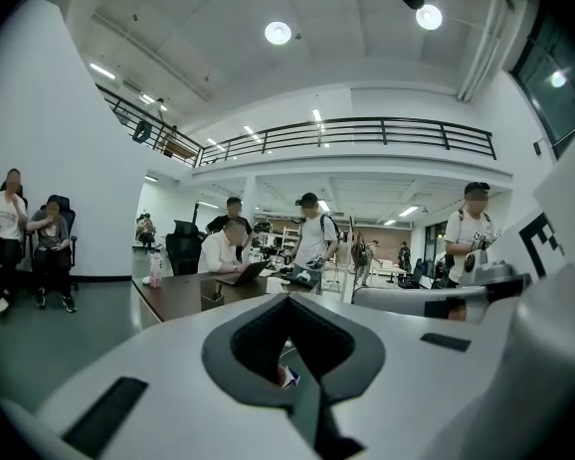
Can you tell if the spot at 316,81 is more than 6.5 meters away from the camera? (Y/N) N
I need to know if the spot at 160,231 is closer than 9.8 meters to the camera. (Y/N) Y
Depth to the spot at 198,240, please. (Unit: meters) 1.58
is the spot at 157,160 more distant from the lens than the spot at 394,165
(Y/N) Y
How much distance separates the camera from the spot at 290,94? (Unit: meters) 3.07
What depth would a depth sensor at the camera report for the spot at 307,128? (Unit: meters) 2.97
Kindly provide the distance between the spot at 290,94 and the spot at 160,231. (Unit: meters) 5.55
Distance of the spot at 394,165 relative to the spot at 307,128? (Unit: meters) 2.05
